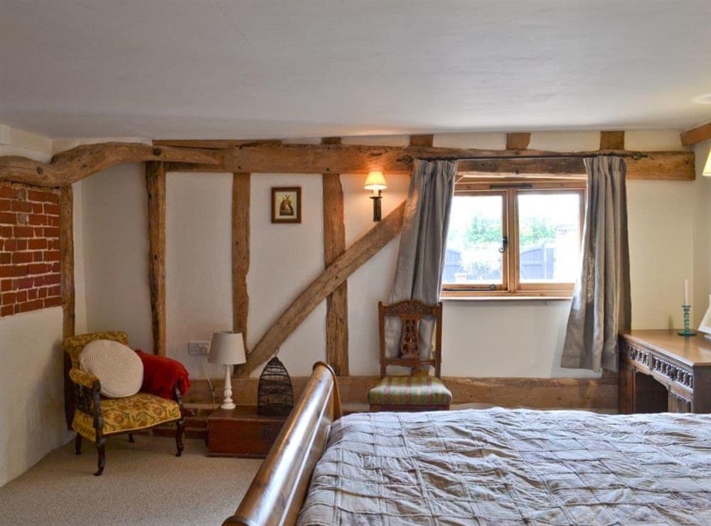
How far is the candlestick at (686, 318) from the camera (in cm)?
408.2
